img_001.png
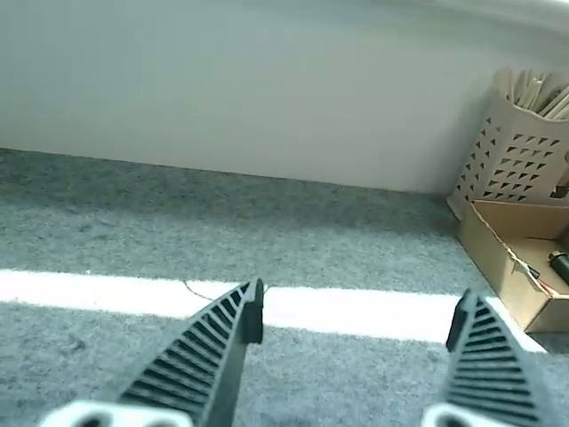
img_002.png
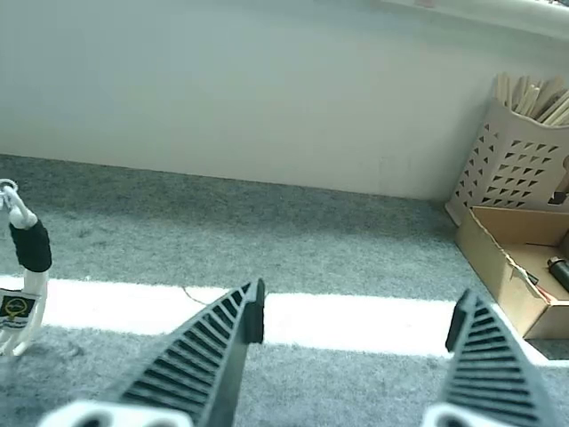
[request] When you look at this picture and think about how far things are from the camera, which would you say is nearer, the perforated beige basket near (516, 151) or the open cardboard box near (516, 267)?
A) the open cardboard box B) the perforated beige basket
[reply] A
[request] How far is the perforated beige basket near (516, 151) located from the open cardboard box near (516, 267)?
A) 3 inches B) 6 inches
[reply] B
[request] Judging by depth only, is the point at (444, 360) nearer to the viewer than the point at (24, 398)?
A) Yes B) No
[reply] B
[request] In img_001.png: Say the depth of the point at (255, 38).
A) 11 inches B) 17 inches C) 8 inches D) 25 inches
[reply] B
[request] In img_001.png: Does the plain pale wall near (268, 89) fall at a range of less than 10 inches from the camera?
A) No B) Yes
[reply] A
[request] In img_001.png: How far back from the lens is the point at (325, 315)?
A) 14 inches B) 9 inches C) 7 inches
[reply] A
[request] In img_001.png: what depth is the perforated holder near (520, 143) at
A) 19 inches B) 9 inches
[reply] A
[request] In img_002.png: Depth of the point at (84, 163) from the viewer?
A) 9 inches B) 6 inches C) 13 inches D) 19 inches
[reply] D
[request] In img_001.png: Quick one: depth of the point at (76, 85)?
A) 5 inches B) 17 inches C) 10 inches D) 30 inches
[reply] B
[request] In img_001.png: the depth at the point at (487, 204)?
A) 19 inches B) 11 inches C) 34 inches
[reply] A
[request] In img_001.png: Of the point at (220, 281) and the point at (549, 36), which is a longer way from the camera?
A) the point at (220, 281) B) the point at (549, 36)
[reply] B
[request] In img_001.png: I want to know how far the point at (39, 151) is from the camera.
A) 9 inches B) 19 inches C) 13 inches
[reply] B
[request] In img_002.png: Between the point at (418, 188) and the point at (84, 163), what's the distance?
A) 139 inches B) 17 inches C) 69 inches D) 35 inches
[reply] B
